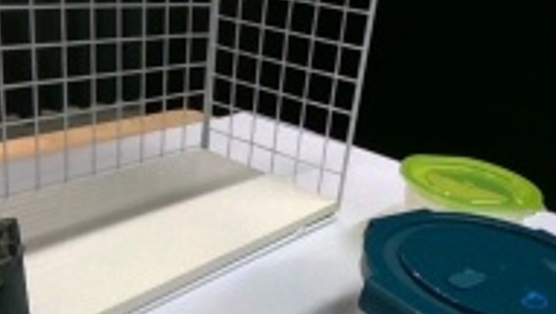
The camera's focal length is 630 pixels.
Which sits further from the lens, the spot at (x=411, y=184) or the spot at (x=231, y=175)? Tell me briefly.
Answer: The spot at (x=231, y=175) is further away.
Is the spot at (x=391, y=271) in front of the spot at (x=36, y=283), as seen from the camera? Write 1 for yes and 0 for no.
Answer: 1
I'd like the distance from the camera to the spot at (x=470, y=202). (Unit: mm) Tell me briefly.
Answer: I'd estimate 432 mm.
